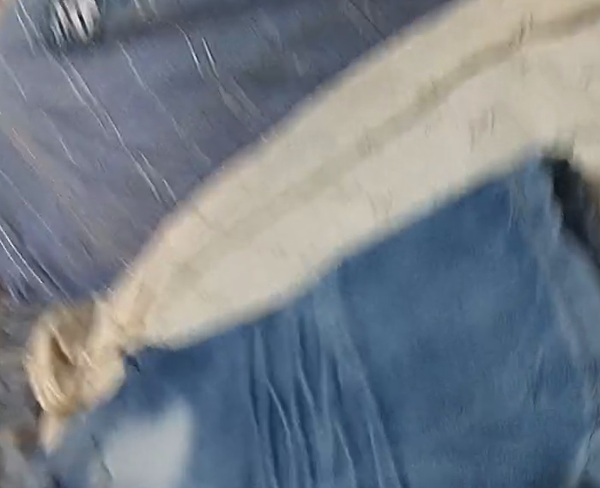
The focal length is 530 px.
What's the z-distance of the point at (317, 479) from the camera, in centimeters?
22.5 centimeters

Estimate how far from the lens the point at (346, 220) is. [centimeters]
33.2 centimeters

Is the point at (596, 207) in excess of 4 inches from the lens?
Yep

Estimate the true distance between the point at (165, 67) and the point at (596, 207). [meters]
0.485 meters

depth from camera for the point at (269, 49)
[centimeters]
49.7 centimeters

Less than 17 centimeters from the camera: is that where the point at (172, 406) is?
Nope

